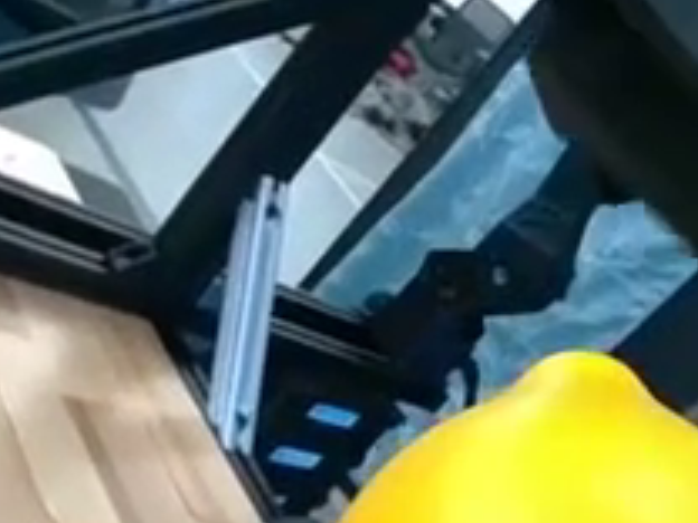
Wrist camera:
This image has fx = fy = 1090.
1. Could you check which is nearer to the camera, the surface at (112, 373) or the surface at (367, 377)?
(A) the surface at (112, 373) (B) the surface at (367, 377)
(A)
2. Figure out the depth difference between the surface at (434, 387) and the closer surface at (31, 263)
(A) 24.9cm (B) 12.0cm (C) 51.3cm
(A)
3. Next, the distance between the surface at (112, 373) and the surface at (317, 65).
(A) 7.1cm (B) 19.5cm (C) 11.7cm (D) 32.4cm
(B)
